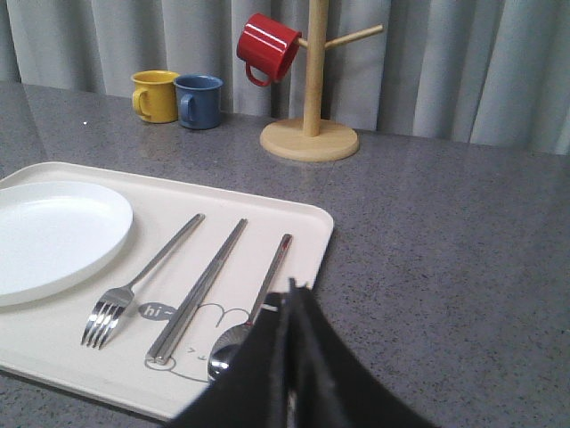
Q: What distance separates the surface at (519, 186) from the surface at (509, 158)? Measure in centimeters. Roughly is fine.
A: I get 9 cm.
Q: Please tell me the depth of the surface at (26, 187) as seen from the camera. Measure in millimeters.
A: Somewhere near 471 mm.
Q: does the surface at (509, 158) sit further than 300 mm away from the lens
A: Yep
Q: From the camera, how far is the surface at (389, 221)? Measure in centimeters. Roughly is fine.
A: 48 cm or so.
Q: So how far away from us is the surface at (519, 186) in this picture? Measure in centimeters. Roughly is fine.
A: Roughly 56 cm.
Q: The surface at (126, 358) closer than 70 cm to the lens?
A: Yep
